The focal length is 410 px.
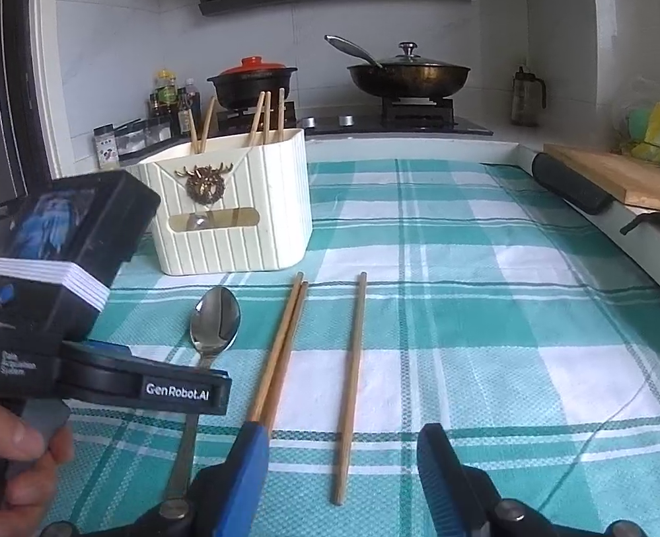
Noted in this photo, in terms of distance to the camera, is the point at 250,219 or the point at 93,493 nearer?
the point at 93,493

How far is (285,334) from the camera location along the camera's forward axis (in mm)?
296

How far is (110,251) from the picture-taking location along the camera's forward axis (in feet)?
0.487

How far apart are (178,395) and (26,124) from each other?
1003 millimetres

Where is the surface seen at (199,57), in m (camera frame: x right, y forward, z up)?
(-0.464, 1.265, 0.769)

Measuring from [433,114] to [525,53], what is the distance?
0.553 m

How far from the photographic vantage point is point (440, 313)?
12.28 inches

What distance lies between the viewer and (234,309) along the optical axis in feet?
1.016

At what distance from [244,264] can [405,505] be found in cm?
29.1

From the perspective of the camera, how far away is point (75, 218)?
0.482ft

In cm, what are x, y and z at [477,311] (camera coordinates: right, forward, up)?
(11.8, 30.9, -3.3)

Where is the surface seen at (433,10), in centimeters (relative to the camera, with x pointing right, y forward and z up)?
(32.7, 112.4, 86.9)

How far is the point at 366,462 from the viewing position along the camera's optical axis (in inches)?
7.54

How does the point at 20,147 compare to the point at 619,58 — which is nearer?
the point at 619,58

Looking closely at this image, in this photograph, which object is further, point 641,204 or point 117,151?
point 117,151

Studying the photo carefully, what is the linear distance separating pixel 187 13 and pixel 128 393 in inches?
59.26

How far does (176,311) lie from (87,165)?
0.828m

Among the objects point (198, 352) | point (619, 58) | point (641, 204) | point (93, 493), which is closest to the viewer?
point (93, 493)

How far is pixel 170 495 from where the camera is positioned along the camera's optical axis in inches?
6.89

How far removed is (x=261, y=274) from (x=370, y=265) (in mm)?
107

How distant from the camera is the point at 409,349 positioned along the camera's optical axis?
274 mm

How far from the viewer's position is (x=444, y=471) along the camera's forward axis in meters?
0.085

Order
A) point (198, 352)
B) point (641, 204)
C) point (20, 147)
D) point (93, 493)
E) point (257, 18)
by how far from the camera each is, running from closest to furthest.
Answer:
1. point (93, 493)
2. point (198, 352)
3. point (641, 204)
4. point (20, 147)
5. point (257, 18)
